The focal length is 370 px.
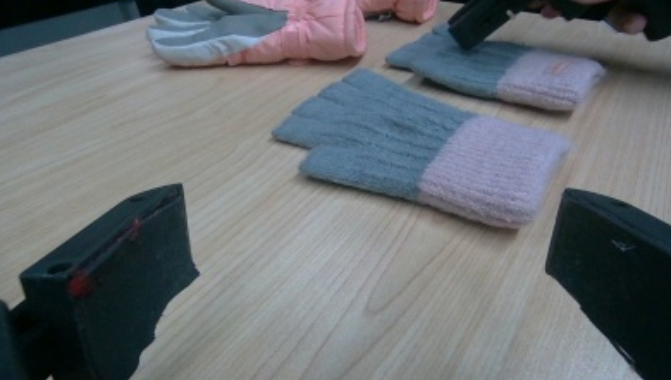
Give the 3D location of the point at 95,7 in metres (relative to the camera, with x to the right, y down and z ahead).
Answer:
(-0.926, -0.704, 1.420)

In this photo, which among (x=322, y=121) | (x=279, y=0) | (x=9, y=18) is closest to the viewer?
(x=322, y=121)

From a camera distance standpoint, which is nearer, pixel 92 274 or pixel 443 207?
pixel 92 274

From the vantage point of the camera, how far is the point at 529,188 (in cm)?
16.6

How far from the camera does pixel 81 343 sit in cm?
6.0

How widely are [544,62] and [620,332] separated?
10.16 inches

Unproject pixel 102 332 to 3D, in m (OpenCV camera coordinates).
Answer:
(-0.040, 0.025, 0.064)

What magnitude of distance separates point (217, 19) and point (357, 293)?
31.7 cm

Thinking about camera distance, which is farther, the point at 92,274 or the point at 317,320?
the point at 317,320

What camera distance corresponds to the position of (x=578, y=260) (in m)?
0.082

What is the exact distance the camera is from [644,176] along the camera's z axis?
0.199m

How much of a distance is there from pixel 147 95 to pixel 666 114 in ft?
1.235

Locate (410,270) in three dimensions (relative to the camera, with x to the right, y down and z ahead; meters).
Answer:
(0.031, 0.034, 0.157)

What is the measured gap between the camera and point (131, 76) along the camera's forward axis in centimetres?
33.1

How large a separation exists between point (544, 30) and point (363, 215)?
1.103 ft

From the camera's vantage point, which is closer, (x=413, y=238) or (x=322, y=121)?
(x=413, y=238)

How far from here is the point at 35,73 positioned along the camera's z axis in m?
0.348

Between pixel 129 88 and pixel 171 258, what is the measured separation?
0.282m

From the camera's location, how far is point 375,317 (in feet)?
0.463

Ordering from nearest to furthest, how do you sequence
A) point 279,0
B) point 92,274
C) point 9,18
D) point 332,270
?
point 92,274 → point 332,270 → point 279,0 → point 9,18

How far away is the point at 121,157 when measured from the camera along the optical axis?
9.11 inches

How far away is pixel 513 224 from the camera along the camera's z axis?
164 mm

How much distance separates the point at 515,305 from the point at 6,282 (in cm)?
21.2
